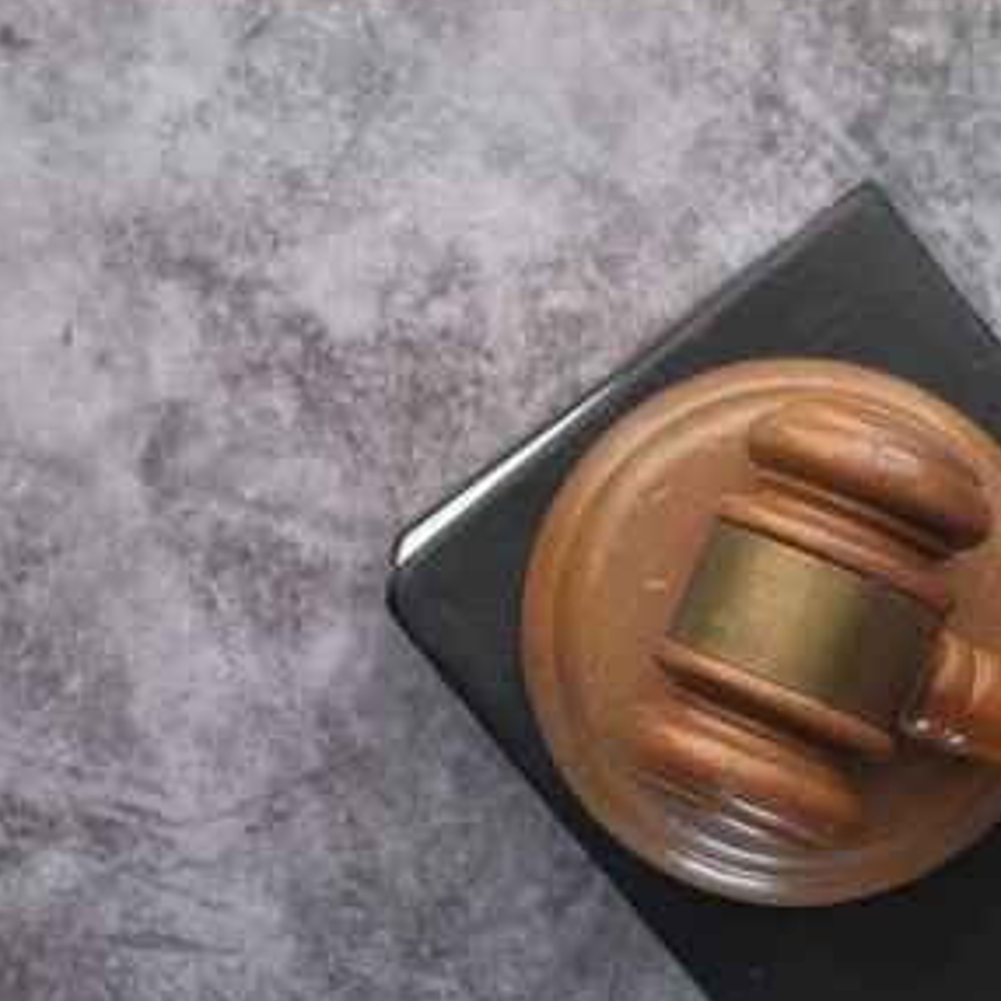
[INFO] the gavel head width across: 4.3 centimeters.
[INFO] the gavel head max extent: 7.6 centimeters.
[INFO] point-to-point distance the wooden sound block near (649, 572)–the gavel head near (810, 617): 4.6 centimeters.
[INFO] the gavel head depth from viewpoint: 41.9 centimeters.
